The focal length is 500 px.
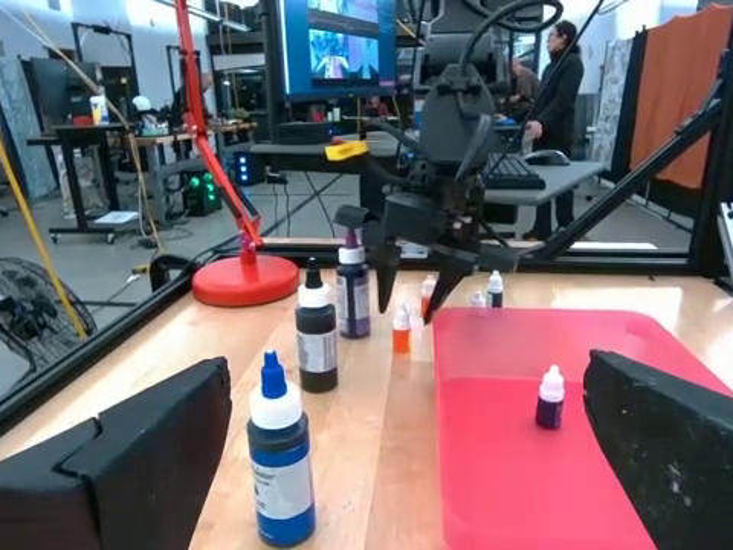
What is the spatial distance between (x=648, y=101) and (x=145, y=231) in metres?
3.791

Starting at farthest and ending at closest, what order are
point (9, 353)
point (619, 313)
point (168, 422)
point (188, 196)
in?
point (188, 196), point (9, 353), point (619, 313), point (168, 422)

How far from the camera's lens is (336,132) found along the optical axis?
139.2cm

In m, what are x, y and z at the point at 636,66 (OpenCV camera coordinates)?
(2.042, -1.583, 3.769)

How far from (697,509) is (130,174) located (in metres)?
4.396

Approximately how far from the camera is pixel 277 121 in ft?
4.157

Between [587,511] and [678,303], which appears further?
[678,303]

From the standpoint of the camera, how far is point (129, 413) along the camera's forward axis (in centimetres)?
7.5

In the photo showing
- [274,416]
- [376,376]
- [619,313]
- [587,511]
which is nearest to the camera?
[274,416]

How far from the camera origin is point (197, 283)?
65.4 centimetres

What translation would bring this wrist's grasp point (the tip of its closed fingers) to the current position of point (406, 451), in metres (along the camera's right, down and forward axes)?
(0.022, 0.113, 0.263)

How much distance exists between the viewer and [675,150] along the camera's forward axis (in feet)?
2.219

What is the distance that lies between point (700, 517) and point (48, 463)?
9.3cm

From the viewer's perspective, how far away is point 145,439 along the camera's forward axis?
0.231ft

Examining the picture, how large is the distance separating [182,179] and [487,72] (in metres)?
3.926

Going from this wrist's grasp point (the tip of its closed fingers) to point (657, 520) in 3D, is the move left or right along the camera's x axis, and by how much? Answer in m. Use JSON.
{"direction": "right", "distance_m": 0.041}

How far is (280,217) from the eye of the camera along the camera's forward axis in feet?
8.578

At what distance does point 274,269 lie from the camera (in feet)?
2.297

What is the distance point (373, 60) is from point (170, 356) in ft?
4.198

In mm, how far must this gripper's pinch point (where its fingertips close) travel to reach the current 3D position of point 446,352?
418

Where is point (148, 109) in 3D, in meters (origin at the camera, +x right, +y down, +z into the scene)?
(-1.597, -1.213, 3.585)

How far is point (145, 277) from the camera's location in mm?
2888

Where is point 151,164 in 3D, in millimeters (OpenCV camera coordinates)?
(-1563, -805, 3562)

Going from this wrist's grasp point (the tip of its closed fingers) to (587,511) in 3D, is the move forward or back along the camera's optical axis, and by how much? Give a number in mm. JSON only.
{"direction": "forward", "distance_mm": 205}

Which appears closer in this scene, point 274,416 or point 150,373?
point 274,416

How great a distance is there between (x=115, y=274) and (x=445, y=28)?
116.66 inches

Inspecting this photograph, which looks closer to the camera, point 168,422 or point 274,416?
point 168,422
